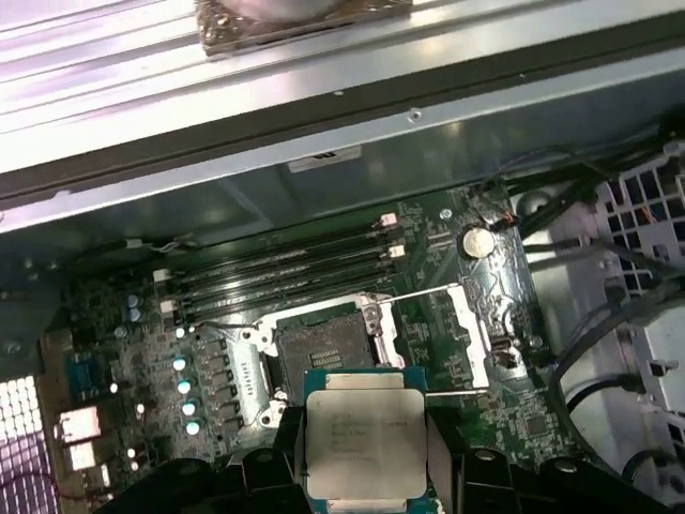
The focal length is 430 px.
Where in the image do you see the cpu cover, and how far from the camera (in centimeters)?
(468, 327), 27.5 centimeters

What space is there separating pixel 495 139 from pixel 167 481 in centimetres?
18.2

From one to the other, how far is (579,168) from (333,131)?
9.22 inches

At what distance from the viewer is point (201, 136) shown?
0.440ft

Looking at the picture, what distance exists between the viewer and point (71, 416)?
0.247 meters

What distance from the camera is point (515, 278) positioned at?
0.278 m

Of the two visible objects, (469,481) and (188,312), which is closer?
(469,481)

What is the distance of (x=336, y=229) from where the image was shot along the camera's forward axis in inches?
11.06

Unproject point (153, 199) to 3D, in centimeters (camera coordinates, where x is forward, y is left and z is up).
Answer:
(13.9, 6.1, 2.0)

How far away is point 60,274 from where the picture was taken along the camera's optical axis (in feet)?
0.789

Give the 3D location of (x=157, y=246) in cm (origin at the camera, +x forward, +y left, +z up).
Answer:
(25.8, 11.1, 0.9)

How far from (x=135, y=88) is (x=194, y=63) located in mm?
48

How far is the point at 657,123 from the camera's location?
240 mm

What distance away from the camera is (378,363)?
0.881 feet

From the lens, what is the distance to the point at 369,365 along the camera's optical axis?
269 millimetres

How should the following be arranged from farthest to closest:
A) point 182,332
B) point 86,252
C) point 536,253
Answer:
1. point 536,253
2. point 182,332
3. point 86,252

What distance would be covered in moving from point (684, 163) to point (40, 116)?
1.380 feet

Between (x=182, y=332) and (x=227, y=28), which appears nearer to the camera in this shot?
(x=182, y=332)
